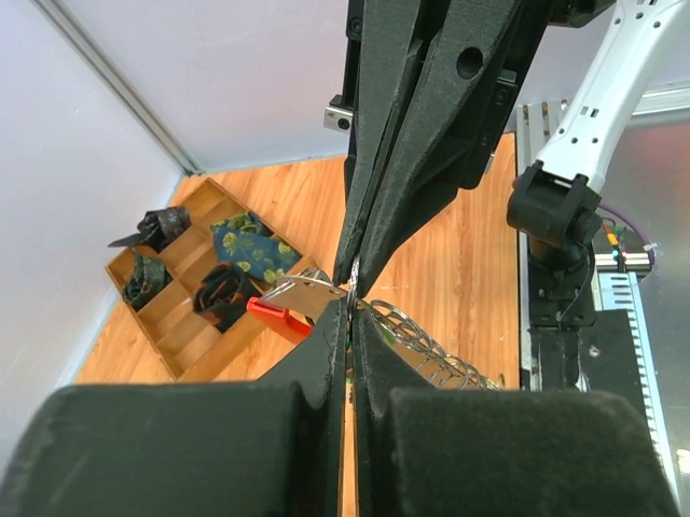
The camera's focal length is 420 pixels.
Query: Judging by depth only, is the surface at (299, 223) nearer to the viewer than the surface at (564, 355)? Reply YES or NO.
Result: NO.
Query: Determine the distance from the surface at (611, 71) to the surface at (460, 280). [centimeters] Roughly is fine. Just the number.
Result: 29
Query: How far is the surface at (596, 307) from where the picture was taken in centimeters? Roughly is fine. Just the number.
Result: 49
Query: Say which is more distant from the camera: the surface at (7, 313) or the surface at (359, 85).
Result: surface at (7, 313)
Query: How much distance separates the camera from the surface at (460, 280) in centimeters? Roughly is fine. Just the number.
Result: 57
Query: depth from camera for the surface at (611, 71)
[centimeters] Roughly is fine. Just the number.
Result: 40
